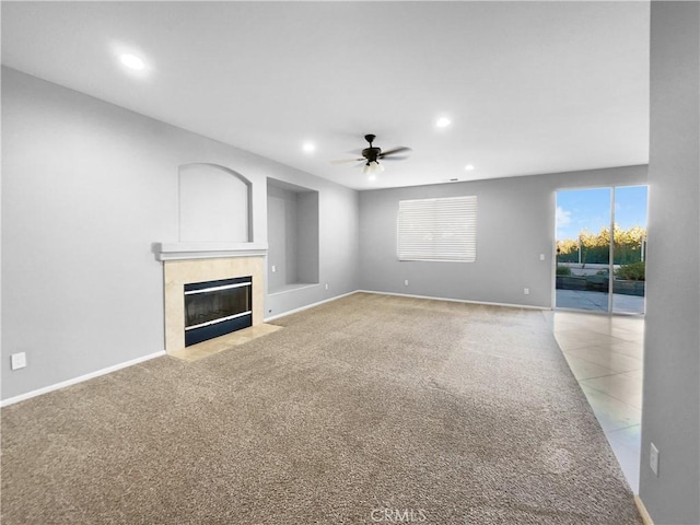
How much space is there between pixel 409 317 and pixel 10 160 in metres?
5.29

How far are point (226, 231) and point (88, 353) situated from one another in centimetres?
226

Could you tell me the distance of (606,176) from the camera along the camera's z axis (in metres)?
5.57

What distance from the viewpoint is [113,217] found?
3109 mm

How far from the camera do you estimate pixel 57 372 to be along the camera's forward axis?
9.00ft

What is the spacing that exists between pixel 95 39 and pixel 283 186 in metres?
3.96

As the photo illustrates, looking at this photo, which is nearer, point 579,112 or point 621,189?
point 579,112

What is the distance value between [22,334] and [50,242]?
0.82m

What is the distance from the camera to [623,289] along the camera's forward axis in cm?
580

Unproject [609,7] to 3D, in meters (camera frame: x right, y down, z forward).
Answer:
(1.58, -1.55, 1.79)

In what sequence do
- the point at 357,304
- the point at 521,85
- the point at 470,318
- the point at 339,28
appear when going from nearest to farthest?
1. the point at 339,28
2. the point at 521,85
3. the point at 470,318
4. the point at 357,304

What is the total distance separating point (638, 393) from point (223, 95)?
189 inches

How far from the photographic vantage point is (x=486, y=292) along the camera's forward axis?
22.1 feet

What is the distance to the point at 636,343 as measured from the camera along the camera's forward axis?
13.3 feet

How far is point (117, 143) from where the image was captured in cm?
315

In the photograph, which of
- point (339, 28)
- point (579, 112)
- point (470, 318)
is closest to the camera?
point (339, 28)

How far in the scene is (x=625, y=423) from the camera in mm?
2232

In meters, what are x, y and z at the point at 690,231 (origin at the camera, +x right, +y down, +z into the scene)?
(1.28, -0.12, 1.11)

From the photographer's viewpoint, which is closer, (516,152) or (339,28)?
(339,28)

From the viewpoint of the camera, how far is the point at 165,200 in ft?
11.8

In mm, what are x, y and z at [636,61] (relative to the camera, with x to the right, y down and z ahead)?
(2239, -1571, 2311)

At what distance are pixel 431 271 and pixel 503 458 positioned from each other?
18.5 feet
